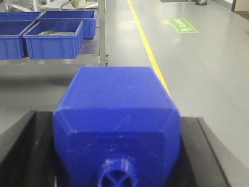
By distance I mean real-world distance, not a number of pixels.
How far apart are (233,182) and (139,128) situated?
1.13 inches

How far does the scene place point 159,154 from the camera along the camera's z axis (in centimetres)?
8.7

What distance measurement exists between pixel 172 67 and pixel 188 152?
8.706 ft

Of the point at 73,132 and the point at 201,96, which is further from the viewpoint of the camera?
the point at 201,96

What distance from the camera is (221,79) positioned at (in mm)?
2463

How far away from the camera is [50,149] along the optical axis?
0.094 meters

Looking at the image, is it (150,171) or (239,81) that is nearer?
(150,171)

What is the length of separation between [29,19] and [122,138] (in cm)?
194.1

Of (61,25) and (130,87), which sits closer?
(130,87)

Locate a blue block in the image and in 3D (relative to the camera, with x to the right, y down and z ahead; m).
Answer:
(116, 91), at (-0.003, -0.001, 0.101)

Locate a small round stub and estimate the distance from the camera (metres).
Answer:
(117, 183), 0.086 metres

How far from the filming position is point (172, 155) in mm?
91

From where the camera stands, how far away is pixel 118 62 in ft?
9.398

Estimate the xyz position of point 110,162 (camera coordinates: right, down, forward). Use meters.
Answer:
(-0.004, 0.021, 0.086)

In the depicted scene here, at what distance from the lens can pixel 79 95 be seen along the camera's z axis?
9.8 centimetres

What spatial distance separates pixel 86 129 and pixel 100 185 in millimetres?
18

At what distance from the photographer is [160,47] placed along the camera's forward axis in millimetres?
3159

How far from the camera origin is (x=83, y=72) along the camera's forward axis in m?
0.119

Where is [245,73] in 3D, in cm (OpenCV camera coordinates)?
(111.2, -18.5, 256.1)
